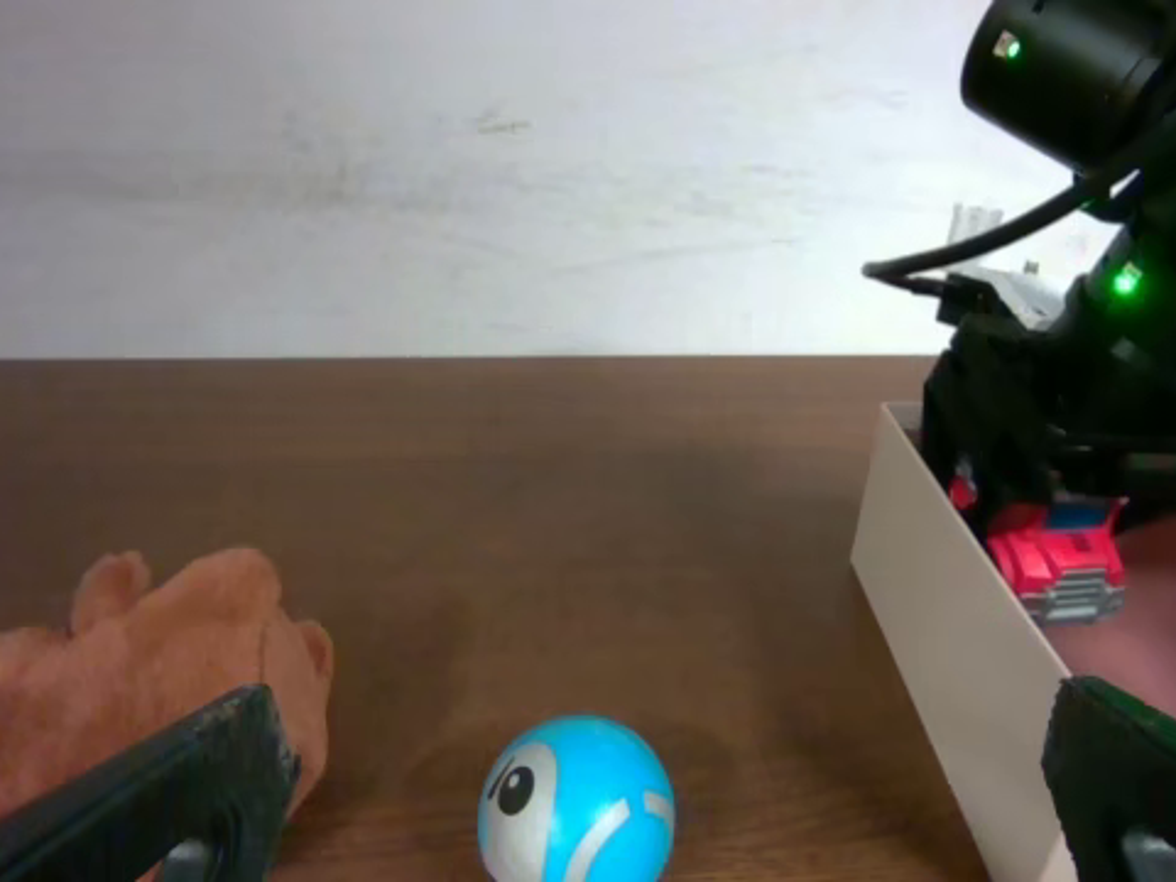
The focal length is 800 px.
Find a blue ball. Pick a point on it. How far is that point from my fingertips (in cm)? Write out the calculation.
Where the fingertips would meet: at (668, 724), depth ≈ 9.5 cm
Blue ball: at (579, 795), depth ≈ 21.9 cm
Forward = object depth − fingertip depth = 21.9 − 9.5 = 12.4 cm
Right of the fingertips ≈ -2.6 cm
Down from the fingertips ≈ 6.4 cm
Total distance = √(forward² + right² + down²) = √(12.4² + (-2.6)² + 6.4²) = 14.2 cm
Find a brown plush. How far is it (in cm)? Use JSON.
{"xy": [50, 697], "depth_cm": 22.3}
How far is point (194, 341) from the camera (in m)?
0.573
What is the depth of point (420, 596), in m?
0.369
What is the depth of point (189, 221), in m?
0.533
